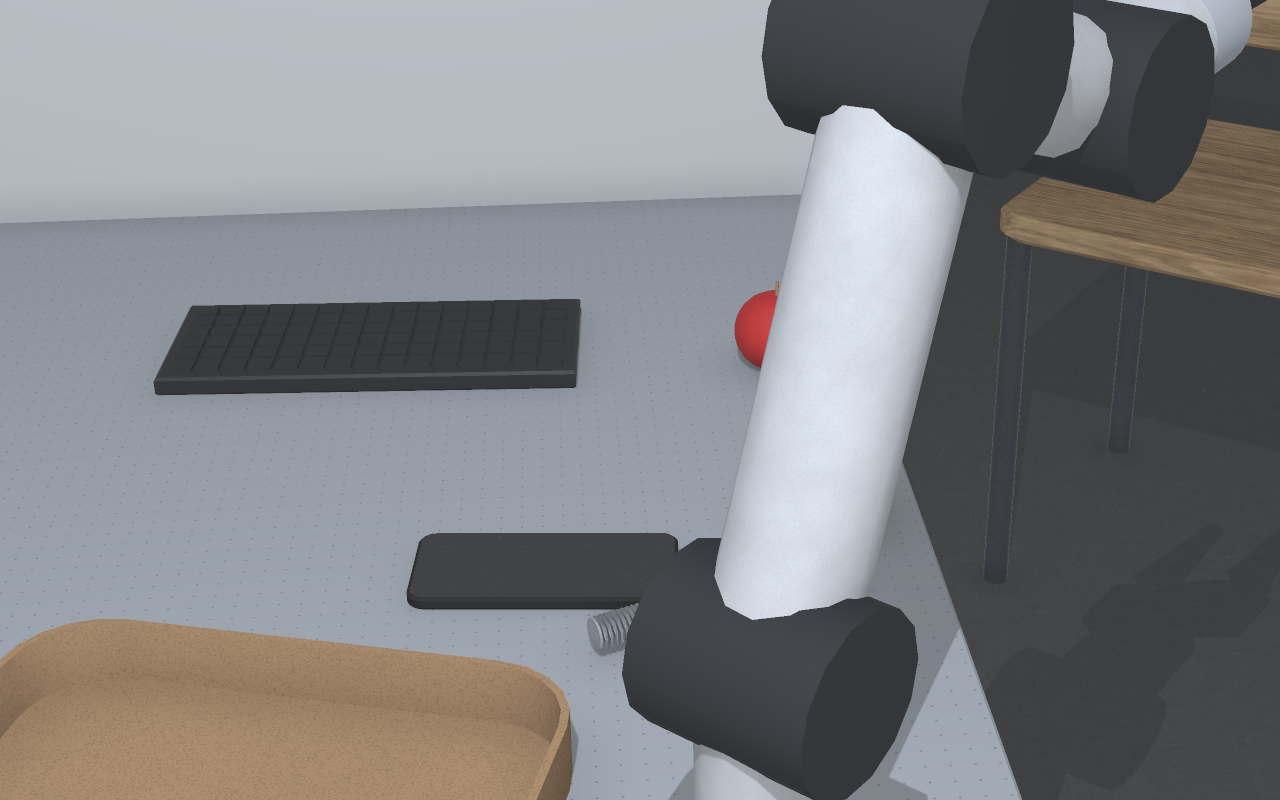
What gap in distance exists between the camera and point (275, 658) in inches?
41.62

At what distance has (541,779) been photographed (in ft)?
3.086

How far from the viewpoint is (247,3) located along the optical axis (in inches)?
64.54

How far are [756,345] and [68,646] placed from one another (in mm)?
540

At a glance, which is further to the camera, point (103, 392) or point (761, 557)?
point (103, 392)

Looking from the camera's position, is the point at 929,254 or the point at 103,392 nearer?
the point at 929,254

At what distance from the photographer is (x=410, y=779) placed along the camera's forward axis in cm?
100.1

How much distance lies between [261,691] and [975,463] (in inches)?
63.94

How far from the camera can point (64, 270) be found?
161.7 centimetres

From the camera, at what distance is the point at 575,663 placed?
1.096 m

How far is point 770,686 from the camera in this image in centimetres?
75.9

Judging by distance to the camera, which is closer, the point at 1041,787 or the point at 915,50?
the point at 915,50

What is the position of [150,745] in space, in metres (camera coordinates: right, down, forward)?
(-0.257, 0.181, 1.031)

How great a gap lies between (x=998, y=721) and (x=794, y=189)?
2.159 feet

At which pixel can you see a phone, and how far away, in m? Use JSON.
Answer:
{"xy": [536, 570], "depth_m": 1.169}

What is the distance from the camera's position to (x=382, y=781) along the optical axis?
1.000 m

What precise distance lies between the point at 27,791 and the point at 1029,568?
1.537 meters

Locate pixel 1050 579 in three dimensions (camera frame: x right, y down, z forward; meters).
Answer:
(0.481, 0.210, 2.304)
